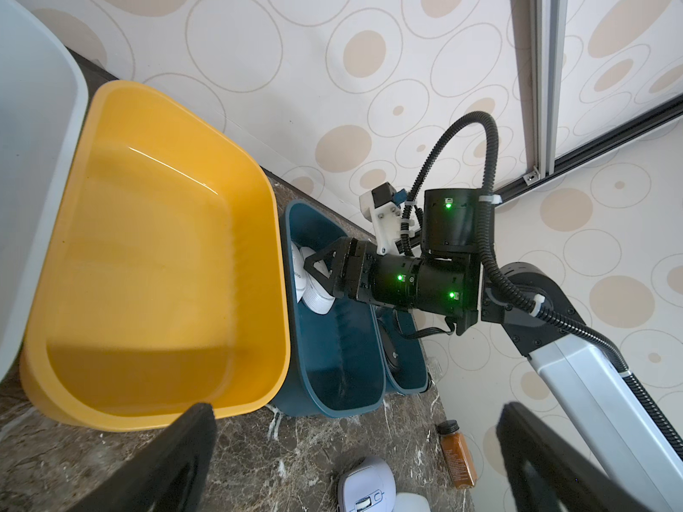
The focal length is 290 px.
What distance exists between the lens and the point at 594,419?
0.24m

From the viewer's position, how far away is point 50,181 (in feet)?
0.53

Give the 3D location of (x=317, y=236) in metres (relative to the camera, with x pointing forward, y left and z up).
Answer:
(0.436, 0.035, 0.028)

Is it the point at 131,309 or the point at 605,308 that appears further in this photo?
the point at 605,308

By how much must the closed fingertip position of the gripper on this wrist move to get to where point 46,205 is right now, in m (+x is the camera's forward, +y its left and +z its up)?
(0.059, 0.156, 0.075)

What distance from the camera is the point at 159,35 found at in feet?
1.01

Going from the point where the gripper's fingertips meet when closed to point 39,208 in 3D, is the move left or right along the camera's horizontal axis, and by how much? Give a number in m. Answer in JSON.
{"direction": "left", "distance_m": 0.161}

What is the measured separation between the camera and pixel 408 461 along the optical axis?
46.5 cm

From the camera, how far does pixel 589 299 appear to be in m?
0.62

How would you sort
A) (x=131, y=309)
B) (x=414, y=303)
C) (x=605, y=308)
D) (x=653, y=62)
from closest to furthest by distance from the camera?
(x=131, y=309)
(x=414, y=303)
(x=653, y=62)
(x=605, y=308)

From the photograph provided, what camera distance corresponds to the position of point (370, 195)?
14.62 inches

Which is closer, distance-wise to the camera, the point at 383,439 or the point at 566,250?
the point at 383,439

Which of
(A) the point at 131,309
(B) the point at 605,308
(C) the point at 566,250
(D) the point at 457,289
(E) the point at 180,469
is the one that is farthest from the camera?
(C) the point at 566,250

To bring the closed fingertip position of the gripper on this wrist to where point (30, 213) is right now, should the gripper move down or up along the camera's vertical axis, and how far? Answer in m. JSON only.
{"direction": "up", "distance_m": 0.072}

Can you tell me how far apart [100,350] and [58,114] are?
0.15m

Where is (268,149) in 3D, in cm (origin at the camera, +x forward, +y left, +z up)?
(47.2, 11.8, 16.2)

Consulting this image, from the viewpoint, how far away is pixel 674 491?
219 millimetres

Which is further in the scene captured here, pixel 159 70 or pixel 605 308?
pixel 605 308

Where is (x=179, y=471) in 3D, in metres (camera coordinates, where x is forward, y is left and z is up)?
(0.079, 0.043, -0.055)

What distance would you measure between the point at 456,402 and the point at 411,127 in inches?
25.20

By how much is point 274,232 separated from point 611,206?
30.13 inches

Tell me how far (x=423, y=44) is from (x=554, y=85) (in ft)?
0.77

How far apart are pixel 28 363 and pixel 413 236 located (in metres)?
0.32

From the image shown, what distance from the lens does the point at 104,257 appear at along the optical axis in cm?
22.5

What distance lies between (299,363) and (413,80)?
40.1 cm

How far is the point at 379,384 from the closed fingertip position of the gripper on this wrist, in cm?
29.6

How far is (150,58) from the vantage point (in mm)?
325
